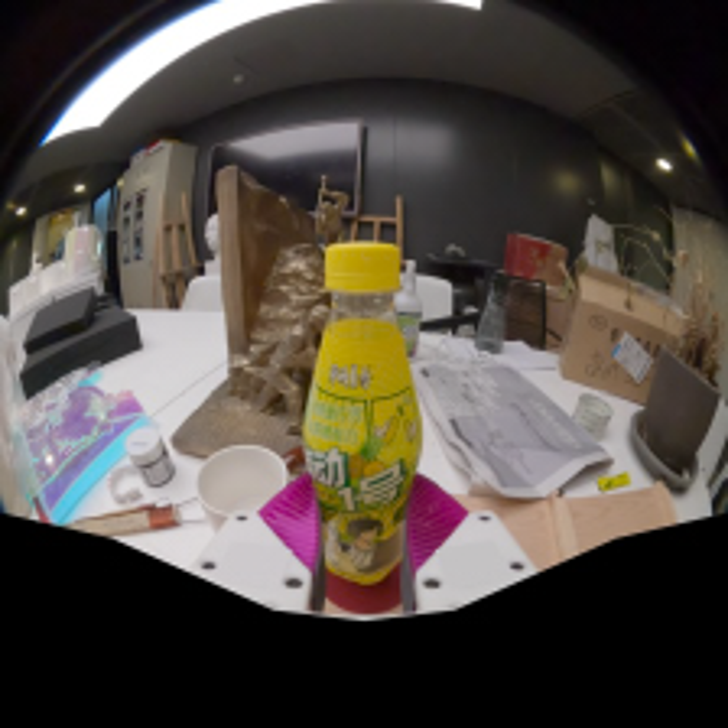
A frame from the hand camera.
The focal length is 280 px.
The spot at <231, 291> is 194 millimetres above the tabletop.
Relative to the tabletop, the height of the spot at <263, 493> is 33 millimetres.
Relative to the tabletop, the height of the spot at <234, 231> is 283 millimetres.
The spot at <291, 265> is 219 millimetres above the tabletop.
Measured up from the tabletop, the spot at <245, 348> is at 104 millimetres.
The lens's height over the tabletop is 264 millimetres.
